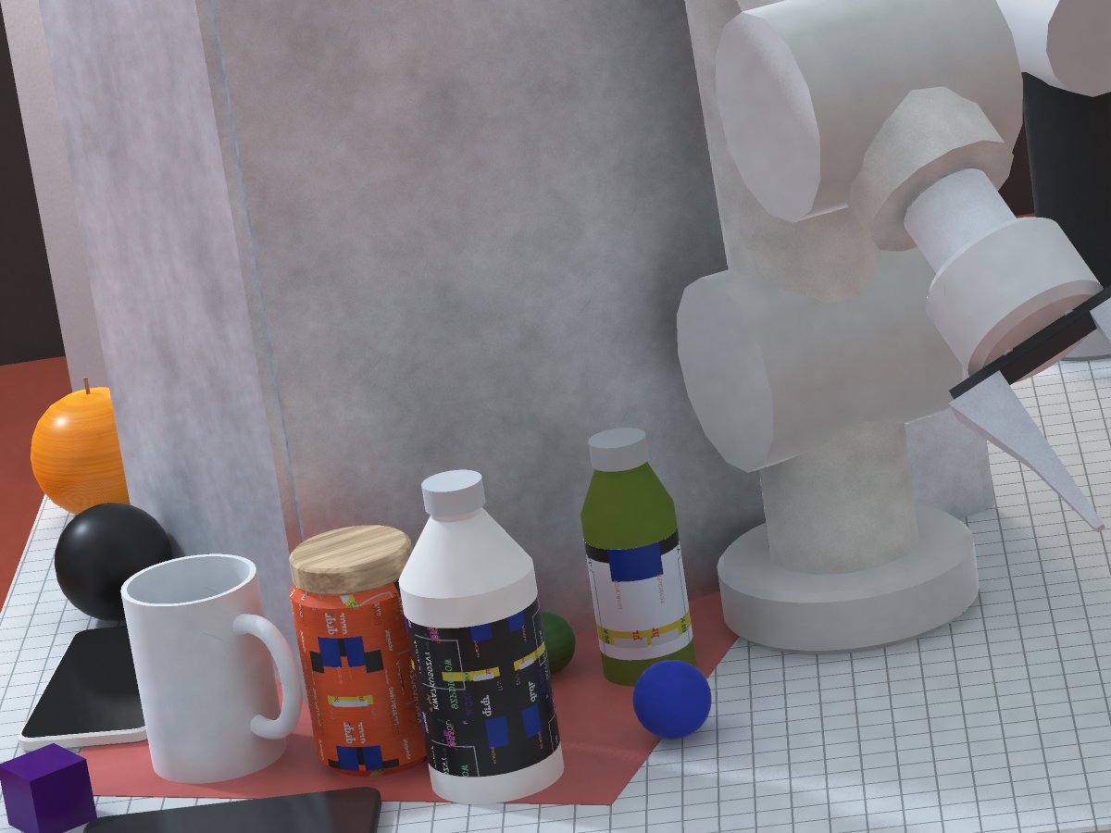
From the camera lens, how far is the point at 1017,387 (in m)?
2.75

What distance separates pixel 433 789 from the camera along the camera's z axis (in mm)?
2301

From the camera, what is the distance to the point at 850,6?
2208 millimetres

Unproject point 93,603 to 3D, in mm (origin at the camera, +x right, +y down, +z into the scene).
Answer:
(-258, 105, 2565)

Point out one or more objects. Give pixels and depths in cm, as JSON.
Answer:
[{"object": "mug", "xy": [209, 668], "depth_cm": 233.2}, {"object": "phone", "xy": [89, 696], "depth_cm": 246.6}]

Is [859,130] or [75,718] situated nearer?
[859,130]

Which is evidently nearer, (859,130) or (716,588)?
(859,130)

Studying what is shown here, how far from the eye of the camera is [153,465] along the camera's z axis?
2.58 m

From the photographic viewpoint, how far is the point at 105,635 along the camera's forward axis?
100.35 inches

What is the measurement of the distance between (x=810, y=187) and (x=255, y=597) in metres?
0.37

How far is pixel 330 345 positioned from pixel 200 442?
150mm

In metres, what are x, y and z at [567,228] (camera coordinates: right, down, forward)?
(0.006, -0.099, 2.411)

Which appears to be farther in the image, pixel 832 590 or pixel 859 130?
pixel 832 590

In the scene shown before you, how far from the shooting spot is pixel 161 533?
2579mm

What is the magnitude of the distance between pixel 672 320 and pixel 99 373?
54.76 inches

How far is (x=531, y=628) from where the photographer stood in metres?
2.26

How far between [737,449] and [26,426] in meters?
3.21

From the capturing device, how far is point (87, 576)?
100.66 inches
